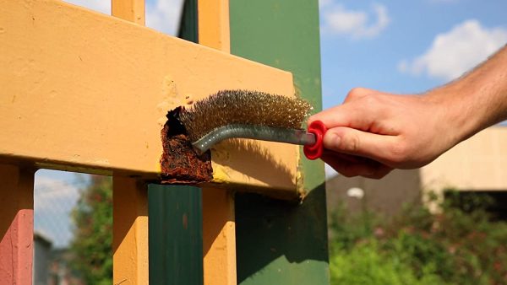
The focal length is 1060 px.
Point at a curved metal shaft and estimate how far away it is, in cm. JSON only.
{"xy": [253, 135], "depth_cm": 109.8}
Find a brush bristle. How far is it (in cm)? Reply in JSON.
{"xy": [243, 112], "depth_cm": 108.6}
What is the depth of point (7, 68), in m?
0.917
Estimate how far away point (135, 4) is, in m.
1.058
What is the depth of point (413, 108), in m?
1.154
